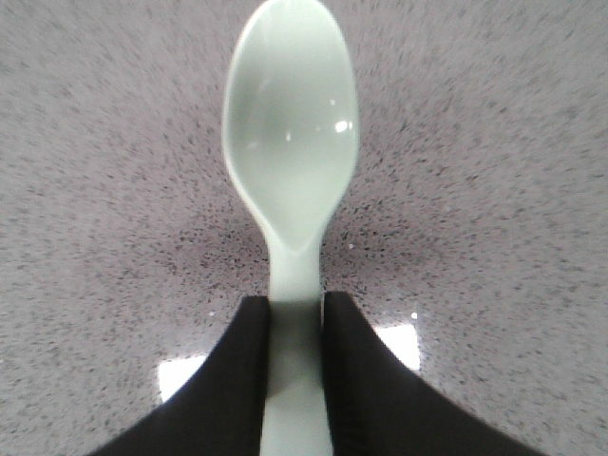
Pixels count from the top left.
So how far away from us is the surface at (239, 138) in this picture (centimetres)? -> Estimated at 12 centimetres.
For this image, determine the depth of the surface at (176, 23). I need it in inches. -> 12 inches from the camera.
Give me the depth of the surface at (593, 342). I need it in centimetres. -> Somewhere near 28 centimetres.
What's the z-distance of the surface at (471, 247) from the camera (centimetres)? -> The depth is 29 centimetres.
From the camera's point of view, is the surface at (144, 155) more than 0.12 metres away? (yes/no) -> Yes.
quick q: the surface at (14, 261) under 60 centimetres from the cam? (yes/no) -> Yes.
